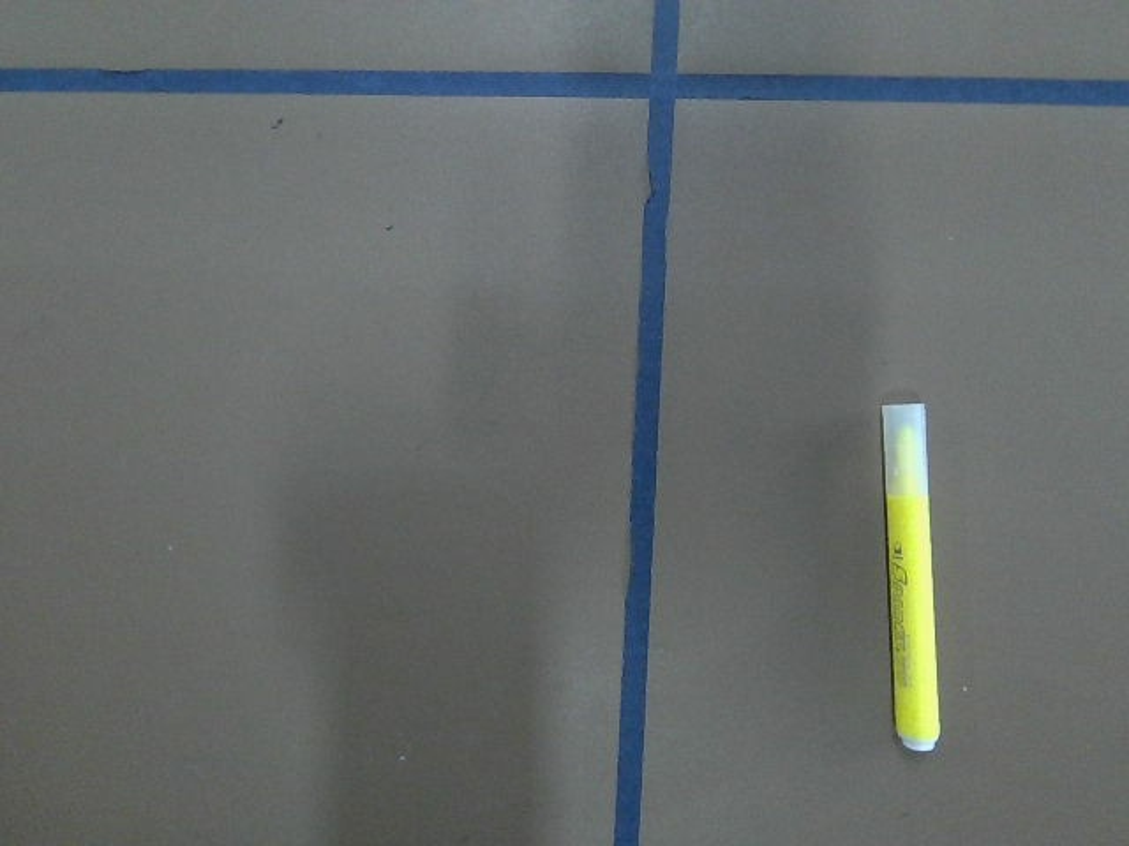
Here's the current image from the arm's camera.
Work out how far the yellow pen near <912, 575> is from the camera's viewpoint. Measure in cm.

32 centimeters.

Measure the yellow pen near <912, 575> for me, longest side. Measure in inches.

Roughly 5 inches.

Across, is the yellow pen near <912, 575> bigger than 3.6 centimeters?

nope

